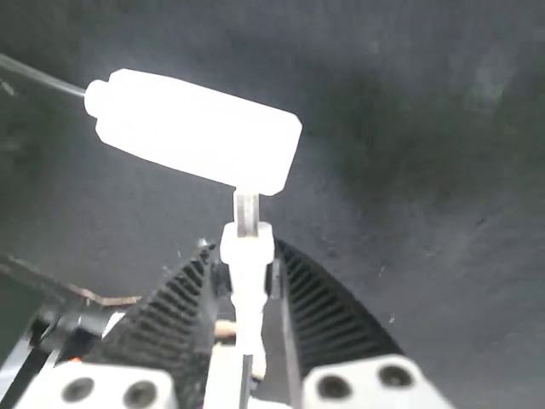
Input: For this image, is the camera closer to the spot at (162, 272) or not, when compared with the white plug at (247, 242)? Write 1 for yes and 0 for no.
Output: 0
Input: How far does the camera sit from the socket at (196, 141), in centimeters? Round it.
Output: roughly 10 centimeters
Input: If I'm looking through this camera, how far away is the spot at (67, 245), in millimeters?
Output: roughly 215 millimeters
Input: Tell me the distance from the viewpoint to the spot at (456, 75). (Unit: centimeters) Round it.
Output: roughly 11 centimeters
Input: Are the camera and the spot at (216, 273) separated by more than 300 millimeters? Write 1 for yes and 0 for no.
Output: 0
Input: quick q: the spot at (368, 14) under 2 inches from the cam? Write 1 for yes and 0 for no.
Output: 0
